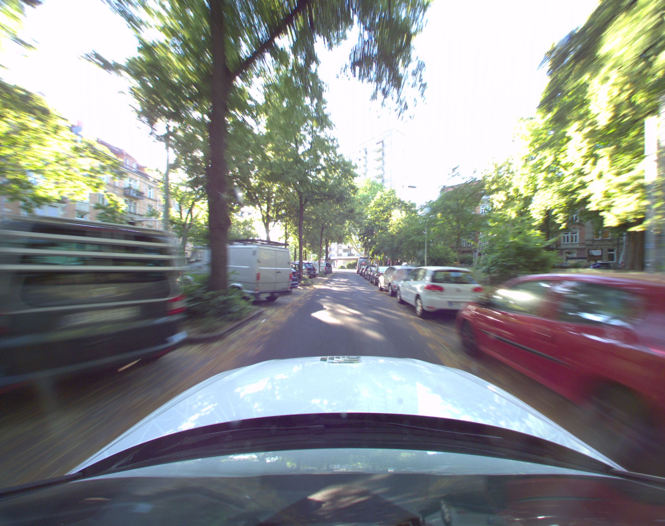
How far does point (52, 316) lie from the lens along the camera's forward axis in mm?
2510

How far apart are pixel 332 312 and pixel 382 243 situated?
22.7 metres

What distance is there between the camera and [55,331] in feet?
8.23

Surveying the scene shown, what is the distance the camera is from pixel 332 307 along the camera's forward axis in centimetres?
843

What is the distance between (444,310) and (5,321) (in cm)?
746

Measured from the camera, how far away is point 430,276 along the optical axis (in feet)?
23.0

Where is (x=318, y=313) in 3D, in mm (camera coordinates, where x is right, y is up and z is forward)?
(-576, -1541, 7441)

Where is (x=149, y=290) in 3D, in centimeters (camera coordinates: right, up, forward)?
(-237, -36, 314)

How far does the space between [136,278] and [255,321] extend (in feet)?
12.1

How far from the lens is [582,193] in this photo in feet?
55.0

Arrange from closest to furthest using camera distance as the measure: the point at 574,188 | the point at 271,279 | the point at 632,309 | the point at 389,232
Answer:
the point at 632,309 → the point at 271,279 → the point at 574,188 → the point at 389,232

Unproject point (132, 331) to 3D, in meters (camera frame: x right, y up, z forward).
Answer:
(-2.46, -0.83, 2.99)

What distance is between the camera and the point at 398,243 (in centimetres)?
2836

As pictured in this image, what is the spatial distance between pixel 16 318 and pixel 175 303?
1.37 m

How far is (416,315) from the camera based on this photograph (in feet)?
24.1

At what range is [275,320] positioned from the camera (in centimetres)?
661

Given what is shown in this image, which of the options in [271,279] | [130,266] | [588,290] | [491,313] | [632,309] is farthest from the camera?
[271,279]

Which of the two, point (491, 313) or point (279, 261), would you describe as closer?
point (491, 313)

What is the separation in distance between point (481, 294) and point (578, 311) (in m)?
1.37

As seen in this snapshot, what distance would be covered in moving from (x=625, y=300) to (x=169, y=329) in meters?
4.80

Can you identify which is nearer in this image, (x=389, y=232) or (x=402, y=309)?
(x=402, y=309)

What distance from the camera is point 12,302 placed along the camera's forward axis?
2314 mm

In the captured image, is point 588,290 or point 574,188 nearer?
point 588,290
